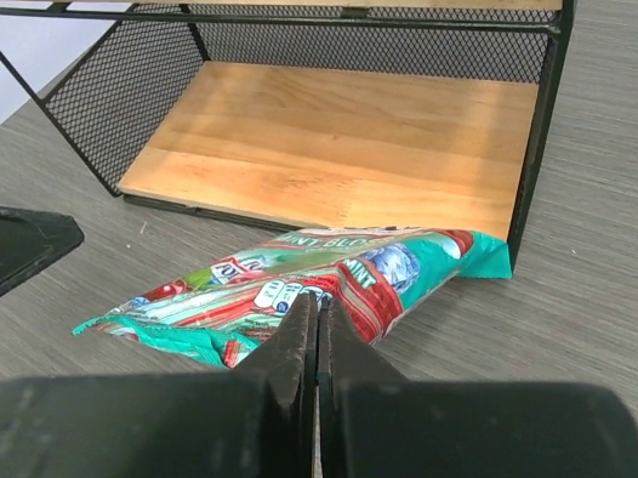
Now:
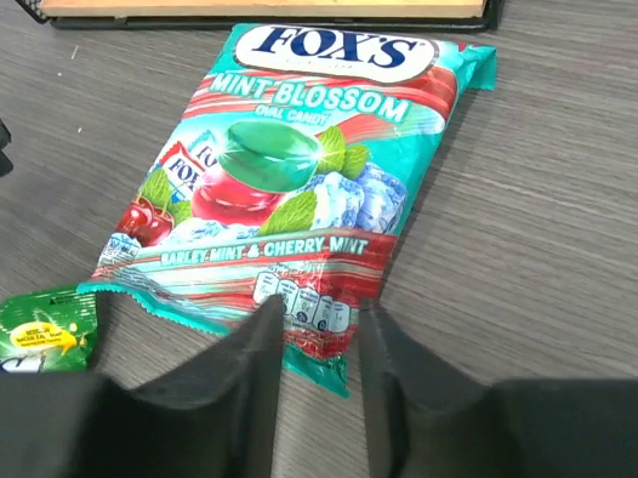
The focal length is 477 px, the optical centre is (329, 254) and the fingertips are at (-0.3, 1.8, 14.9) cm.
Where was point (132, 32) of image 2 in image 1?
[199, 218]
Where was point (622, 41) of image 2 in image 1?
[608, 301]
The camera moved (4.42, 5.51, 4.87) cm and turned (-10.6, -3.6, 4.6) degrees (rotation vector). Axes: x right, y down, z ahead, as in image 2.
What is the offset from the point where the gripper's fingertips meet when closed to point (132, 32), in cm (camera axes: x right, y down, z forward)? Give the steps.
Same point in image 1: (199, 218)
Lens distortion: small
Without the rotation = (199, 218) rotated by (10.6, 3.6, -4.6) degrees = (221, 138)
Shift in y = 138 - 32 = 106 px
Pixels from centre = 138 - 254 = -116 px
Depth = (focal length * move down - pixels from centre * move ahead) / shift = (477 * 5.51 - (-116) * 4.87) / 106 = (2628.27 - (-564.92)) / 106 = 3193.19 / 106 = 30.1 cm
Right of the camera ~ -12.6 cm
Down from the camera ~ -14.2 cm
Offset = (right, down, depth) - fingertips = (-12.6, -14.2, 30.1) - (-0.3, 1.8, 14.9) = (-12.3, -16.0, 15.2) cm
Would the fingertips close on that exact spot? no
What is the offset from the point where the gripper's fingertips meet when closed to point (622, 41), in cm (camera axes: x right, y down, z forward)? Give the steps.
Same point in image 1: (608, 301)
Lens distortion: small
Without the rotation = (608, 301) rotated by (10.6, 3.6, -4.6) degrees = (650, 188)
Shift in y = 188 - 41 = 147 px
Pixels from centre = 188 - 254 = -66 px
Depth = (focal length * move down - pixels from centre * move ahead) / shift = (477 * 5.51 - (-66) * 4.87) / 147 = (2628.27 - (-321.42)) / 147 = 2949.69 / 147 = 20.1 cm
Right of the camera ~ 12.6 cm
Down from the camera ~ -9.1 cm
Offset = (right, down, depth) - fingertips = (12.6, -9.1, 20.1) - (-0.3, 1.8, 14.9) = (12.9, -10.9, 5.2) cm
Would the fingertips close on that exact spot? no
